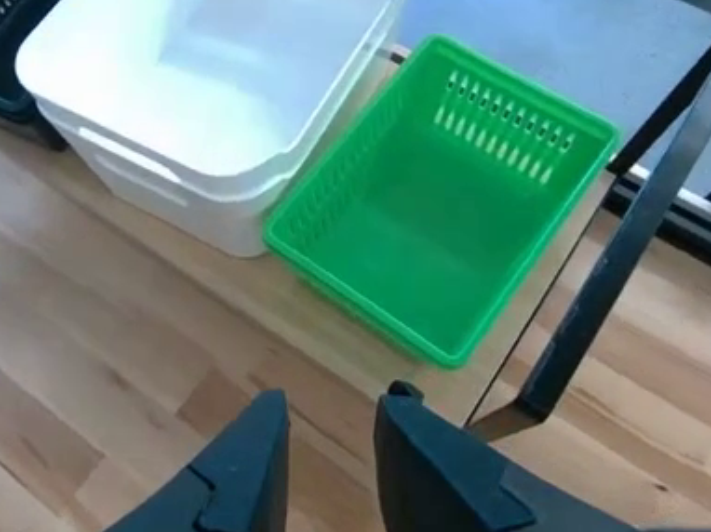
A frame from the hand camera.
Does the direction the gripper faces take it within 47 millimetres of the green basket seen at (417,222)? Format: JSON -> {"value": false}
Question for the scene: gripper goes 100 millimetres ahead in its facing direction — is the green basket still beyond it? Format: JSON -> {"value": true}
